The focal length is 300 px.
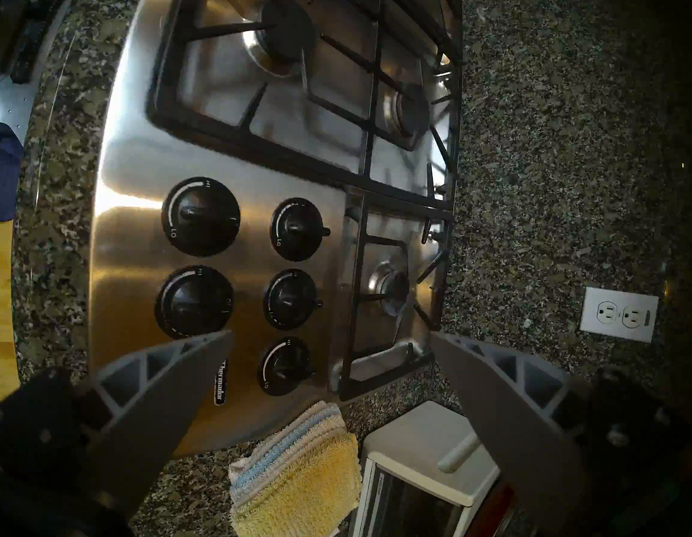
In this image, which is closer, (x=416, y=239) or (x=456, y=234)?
(x=416, y=239)

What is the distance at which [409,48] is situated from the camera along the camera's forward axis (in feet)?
1.288

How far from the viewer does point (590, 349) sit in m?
0.414

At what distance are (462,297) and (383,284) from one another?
22.5cm

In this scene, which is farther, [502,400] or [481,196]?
[481,196]

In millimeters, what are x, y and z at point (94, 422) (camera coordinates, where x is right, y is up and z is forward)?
(-55, -35, 54)

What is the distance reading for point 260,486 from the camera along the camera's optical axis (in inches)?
10.22

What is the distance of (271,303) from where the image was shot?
11.71 inches

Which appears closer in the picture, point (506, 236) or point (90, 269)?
point (90, 269)

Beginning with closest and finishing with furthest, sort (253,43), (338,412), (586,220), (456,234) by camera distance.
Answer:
(253,43)
(338,412)
(586,220)
(456,234)

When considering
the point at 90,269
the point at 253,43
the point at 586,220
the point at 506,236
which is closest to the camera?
the point at 90,269

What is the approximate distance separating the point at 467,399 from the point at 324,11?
392mm

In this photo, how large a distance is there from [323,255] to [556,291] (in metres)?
0.391

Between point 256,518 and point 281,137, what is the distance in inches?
14.25

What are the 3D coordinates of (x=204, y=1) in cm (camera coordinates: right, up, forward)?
(-12.2, 23.2, 20.2)

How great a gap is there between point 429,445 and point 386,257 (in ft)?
1.001

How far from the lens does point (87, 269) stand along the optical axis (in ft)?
0.623

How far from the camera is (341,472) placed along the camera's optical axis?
0.982ft

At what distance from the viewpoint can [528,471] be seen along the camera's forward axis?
0.064 metres

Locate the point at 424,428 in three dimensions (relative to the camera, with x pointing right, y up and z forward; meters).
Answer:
(0.137, -0.277, 0.495)

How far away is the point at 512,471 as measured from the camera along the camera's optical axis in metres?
0.069

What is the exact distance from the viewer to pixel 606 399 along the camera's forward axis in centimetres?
5.1

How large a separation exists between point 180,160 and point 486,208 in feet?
1.678
